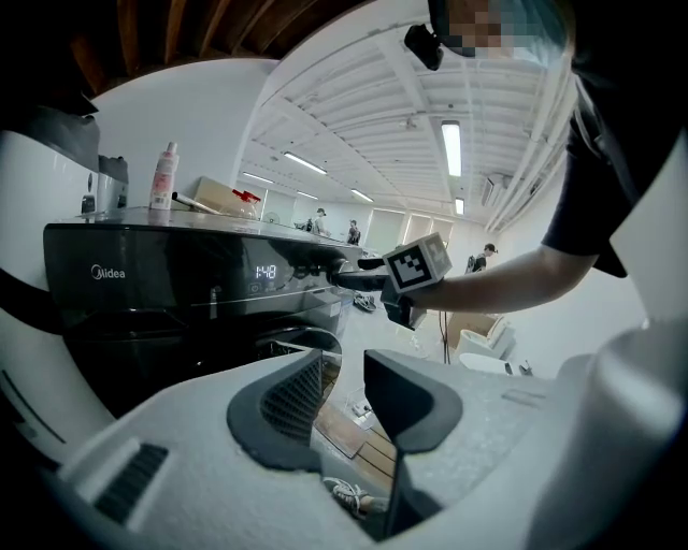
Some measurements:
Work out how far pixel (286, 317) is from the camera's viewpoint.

Maybe 0.9 ft.

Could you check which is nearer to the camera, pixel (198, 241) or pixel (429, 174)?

The nearer one is pixel (198, 241).

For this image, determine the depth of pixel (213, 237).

Looks like 0.5 ft.

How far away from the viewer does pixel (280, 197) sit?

I'd say 18.0 ft.

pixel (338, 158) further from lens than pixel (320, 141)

yes

